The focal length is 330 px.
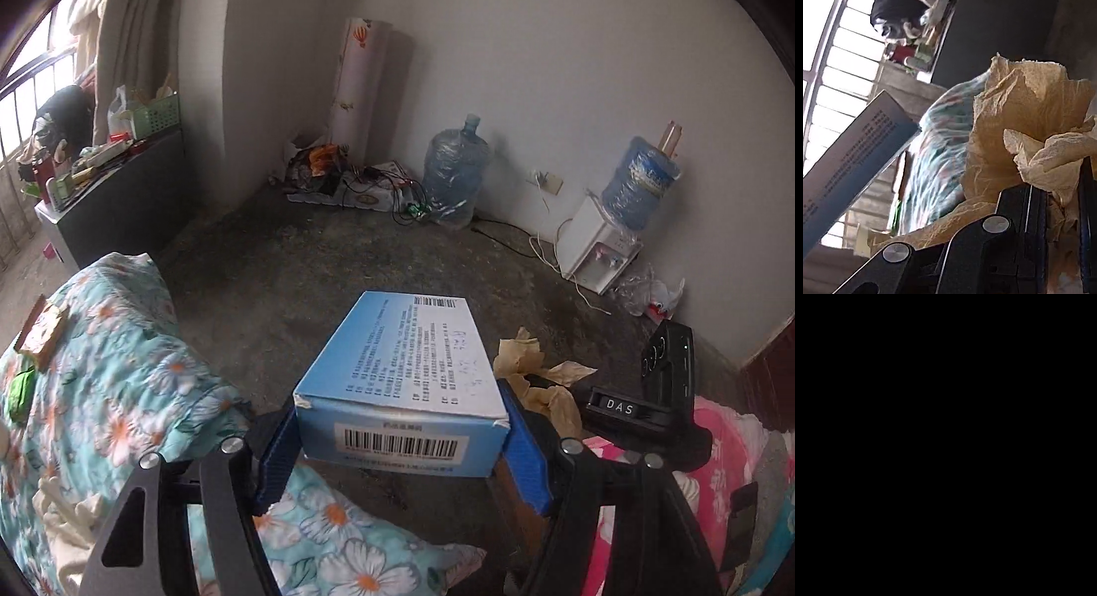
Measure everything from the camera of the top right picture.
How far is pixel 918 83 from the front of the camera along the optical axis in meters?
2.566

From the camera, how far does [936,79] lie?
1.164 m

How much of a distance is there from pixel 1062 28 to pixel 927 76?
0.542 metres

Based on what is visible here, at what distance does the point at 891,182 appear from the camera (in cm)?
281.0

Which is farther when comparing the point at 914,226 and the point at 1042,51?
the point at 1042,51

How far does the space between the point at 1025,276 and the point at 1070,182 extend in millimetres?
37

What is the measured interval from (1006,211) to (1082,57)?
994mm

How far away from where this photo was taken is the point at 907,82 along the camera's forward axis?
255.2 cm

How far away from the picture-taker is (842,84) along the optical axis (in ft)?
8.087

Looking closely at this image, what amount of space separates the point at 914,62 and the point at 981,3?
0.334 meters

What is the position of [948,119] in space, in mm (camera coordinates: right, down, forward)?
(-2, -50, 606)

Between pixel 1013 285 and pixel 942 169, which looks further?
pixel 942 169

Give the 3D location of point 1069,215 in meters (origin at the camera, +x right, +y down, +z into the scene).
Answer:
(0.035, 0.022, 0.096)

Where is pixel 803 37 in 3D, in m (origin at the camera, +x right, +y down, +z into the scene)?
(-1.270, -0.792, 2.427)

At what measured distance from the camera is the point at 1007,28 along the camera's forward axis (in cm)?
116.4

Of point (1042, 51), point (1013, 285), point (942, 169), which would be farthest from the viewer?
point (1042, 51)

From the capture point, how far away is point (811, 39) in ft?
8.005

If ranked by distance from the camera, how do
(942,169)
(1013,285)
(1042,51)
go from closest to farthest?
(1013,285), (942,169), (1042,51)

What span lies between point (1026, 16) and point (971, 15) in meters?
0.226

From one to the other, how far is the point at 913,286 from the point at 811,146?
2731 mm

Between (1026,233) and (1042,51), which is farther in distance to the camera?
(1042,51)

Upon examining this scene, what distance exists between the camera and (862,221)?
285.3 centimetres

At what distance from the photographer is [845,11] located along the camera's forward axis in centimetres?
227.8
